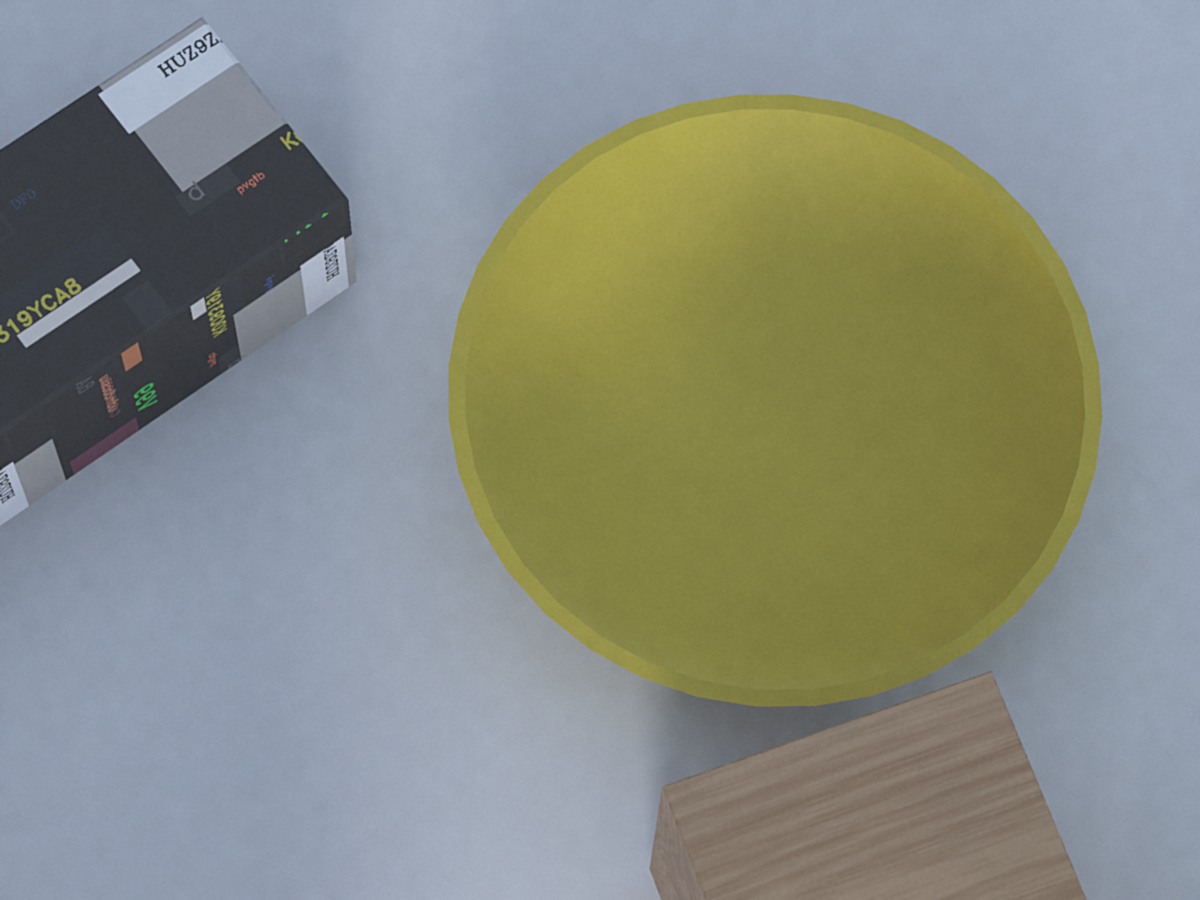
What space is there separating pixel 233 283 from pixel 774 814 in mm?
136

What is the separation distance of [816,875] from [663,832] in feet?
0.108

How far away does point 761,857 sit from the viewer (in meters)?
0.595

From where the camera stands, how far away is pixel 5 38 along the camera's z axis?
70.3 cm

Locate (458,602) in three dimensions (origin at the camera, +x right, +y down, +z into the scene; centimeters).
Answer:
(-2.5, 2.7, 66.7)

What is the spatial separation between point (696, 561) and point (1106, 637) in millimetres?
74

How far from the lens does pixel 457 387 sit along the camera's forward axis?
654 mm

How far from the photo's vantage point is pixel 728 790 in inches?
23.55

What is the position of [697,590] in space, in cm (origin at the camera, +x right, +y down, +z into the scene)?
(1.7, 2.5, 66.4)

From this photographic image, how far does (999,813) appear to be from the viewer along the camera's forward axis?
1.962 feet

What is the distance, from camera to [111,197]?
0.650 metres

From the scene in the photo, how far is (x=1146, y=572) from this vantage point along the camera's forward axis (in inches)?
26.46

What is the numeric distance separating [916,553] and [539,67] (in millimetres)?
118

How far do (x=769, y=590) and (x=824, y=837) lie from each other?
7.8 cm

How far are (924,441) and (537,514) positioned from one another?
0.072 meters

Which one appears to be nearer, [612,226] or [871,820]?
[871,820]

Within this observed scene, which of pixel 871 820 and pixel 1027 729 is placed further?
pixel 1027 729

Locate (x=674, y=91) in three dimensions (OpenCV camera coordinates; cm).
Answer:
(1.4, -6.7, 70.2)

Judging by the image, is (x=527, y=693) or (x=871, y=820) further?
(x=527, y=693)

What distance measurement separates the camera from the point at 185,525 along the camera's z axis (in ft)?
2.201

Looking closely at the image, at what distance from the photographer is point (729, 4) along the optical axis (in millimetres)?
709
